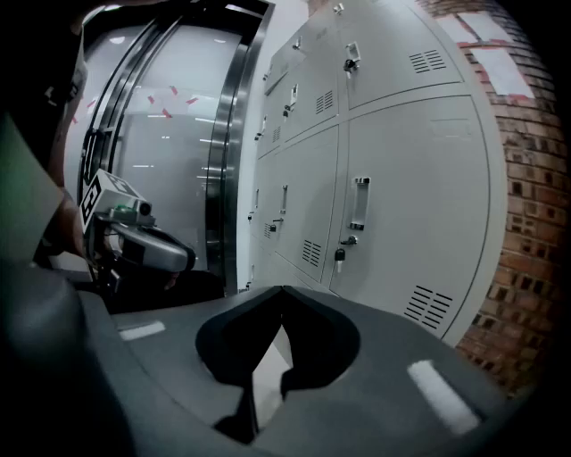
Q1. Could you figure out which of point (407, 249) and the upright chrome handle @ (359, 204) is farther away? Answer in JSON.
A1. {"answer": "upright chrome handle @ (359, 204)"}

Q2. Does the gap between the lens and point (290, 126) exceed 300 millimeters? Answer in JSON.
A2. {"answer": true}

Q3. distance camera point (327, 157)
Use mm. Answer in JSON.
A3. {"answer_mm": 315}

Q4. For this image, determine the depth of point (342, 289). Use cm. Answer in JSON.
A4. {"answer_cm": 28.2}

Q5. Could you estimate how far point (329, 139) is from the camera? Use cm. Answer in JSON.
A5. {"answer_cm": 30.5}

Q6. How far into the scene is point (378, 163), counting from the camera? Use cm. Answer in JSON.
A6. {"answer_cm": 21.1}

